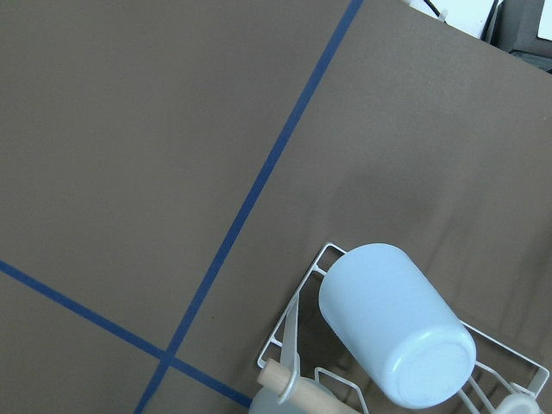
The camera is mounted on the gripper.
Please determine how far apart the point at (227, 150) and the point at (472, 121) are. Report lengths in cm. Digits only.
22.7
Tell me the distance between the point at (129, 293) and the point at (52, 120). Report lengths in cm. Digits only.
18.6
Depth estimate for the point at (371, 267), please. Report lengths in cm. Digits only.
25.7
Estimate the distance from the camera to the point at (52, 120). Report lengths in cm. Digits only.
39.0
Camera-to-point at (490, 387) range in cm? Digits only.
36.4
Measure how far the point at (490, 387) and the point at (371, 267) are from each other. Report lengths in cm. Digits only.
21.4
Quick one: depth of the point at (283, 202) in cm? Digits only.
37.6
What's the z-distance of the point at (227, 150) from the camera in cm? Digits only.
37.9
